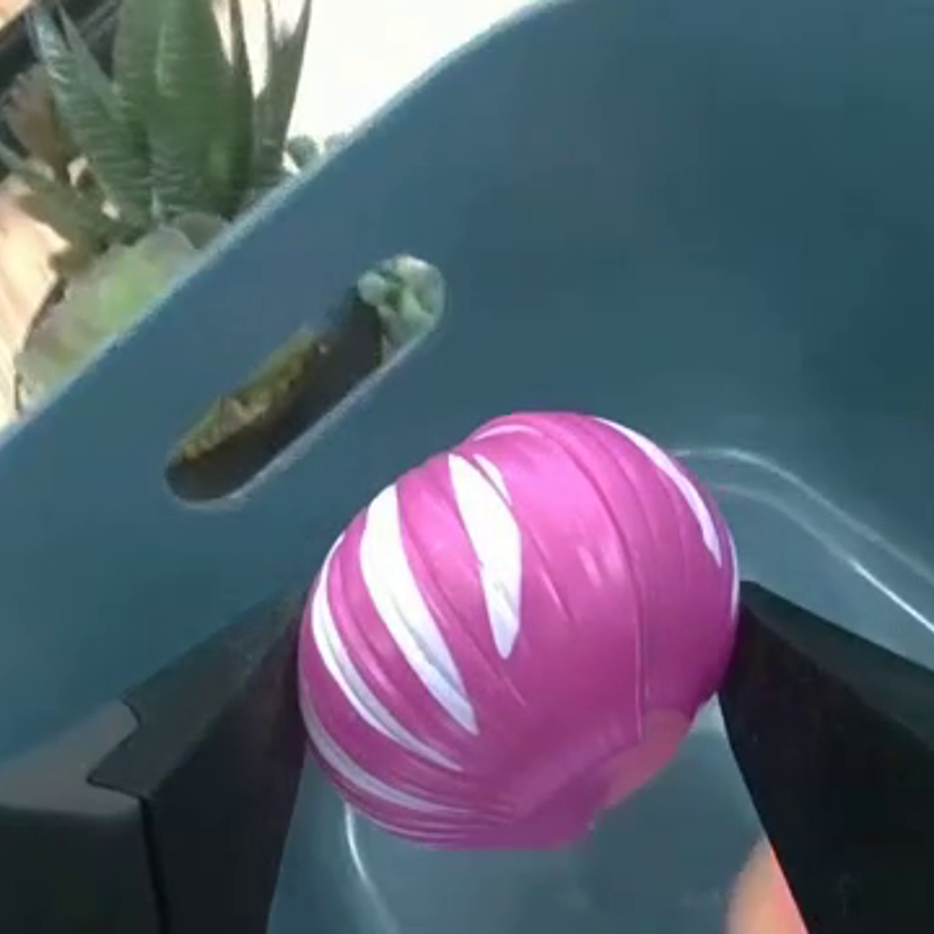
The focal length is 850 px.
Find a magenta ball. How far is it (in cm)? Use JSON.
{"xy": [517, 623], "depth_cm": 7.9}
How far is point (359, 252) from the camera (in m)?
0.14
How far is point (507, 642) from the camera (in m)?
0.08
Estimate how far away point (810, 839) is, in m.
0.08
